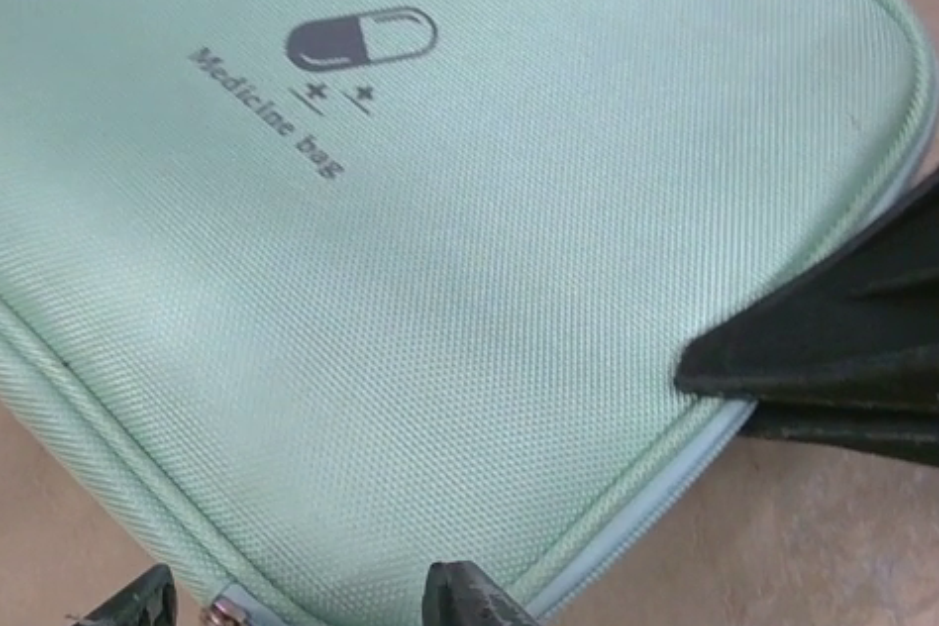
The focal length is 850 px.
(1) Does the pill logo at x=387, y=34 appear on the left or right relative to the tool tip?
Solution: Confirmed: right.
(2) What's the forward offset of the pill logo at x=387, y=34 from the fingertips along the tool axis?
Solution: About 0.141 m.
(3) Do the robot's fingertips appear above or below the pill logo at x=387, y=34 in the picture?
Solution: In the picture, the robot's fingertips are below the pill logo at x=387, y=34.
